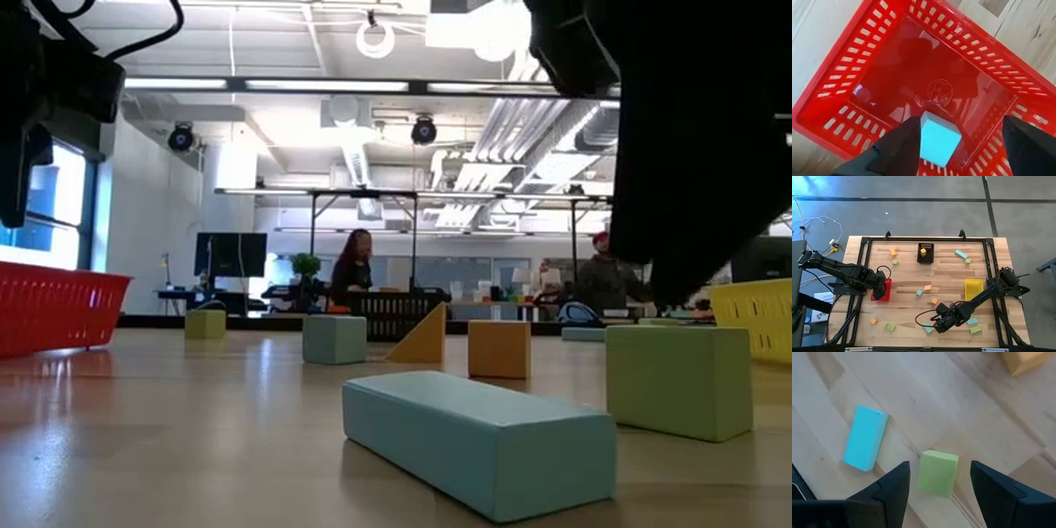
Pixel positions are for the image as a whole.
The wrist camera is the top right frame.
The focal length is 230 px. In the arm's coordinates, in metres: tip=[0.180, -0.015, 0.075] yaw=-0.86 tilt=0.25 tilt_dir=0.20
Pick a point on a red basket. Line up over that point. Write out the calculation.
Red basket: at (837, 82)
Spot straight below the gripper: (943, 95)
Gap right in the picture: about -0.076 m
Gap up in the picture: about 0.017 m
Picture right, in the arm's axes = (cos(yaw), sin(yaw)) = (cos(-0.86), sin(-0.86)) = (0.652, -0.758)
Picture up, in the arm's axes = (-sin(yaw), cos(yaw)) = (0.758, 0.652)
Move = gap right * picture right + gap up * picture up = -0.076 * (0.652, -0.758) + 0.017 * (0.758, 0.652) = (-0.037, 0.069) m
Goal = tip + move = (0.180, -0.015) + (-0.037, 0.069) = (0.143, 0.054) m
Distance to move = sqrt((-0.037)^2 + 0.069^2) = 0.078 m
Lined up before moving (within 0.02 m)? 0.078 >= 0.02, so no
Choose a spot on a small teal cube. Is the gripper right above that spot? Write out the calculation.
Small teal cube: at (939, 139)
Spot straight below the gripper: (943, 95)
Gap right in the picture: about -0.007 m
Gap up in the picture: about -0.030 m
Picture right, in the arm's axes = (cos(yaw), sin(yaw)) = (cos(-0.86), sin(-0.86)) = (0.652, -0.758)
Picture up, in the arm's axes = (-sin(yaw), cos(yaw)) = (0.758, 0.652)
Move = gap right * picture right + gap up * picture up = -0.007 * (0.652, -0.758) + (-0.030) * (0.758, 0.652) = (-0.027, -0.014) m
Goal = tip + move = (0.180, -0.015) + (-0.027, -0.014) = (0.153, -0.029) m
Distance to move = sqrt((-0.027)^2 + (-0.014)^2) = 0.030 m
Lined up (within 0.02 m)? 0.030 >= 0.02, so no
